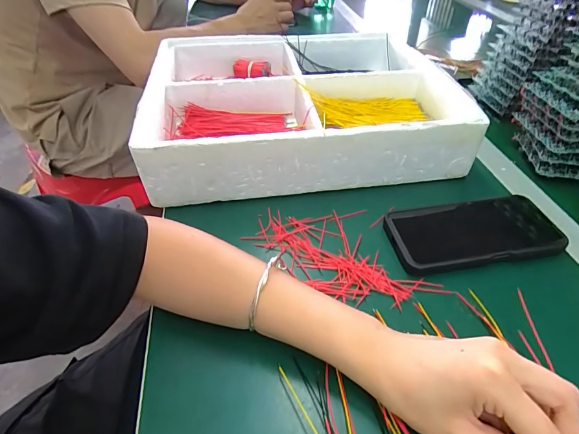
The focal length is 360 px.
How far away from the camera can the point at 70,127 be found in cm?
82.4

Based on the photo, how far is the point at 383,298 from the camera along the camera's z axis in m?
0.317

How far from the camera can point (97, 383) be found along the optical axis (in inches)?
15.18

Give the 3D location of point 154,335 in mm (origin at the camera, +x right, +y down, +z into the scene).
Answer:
(-106, 93, 294)

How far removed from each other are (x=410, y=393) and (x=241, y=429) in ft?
0.379

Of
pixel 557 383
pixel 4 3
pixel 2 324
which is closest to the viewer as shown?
pixel 557 383

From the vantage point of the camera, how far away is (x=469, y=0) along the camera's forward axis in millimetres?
1228

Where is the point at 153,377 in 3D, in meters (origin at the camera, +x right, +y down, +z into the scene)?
(-0.100, 0.119, 0.276)

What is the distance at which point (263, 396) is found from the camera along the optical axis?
26.0 cm

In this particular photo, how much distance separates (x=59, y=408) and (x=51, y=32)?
2.389 feet

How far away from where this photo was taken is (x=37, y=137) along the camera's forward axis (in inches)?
33.12

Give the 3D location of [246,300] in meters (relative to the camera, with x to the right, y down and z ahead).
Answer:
(-0.031, 0.060, 0.266)

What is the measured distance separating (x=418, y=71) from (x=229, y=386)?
45.0 cm

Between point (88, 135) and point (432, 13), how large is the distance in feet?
3.999

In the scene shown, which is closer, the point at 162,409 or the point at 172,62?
the point at 162,409

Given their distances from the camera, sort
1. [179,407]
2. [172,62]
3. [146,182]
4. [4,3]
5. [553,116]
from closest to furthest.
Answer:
[179,407]
[146,182]
[553,116]
[172,62]
[4,3]

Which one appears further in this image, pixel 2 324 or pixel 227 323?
pixel 227 323

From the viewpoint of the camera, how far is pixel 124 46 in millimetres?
648

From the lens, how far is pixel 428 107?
1.639ft

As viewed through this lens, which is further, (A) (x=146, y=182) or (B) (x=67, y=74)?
(B) (x=67, y=74)

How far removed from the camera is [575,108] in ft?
1.362

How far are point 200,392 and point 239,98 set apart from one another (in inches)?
14.40

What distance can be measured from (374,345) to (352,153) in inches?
8.56
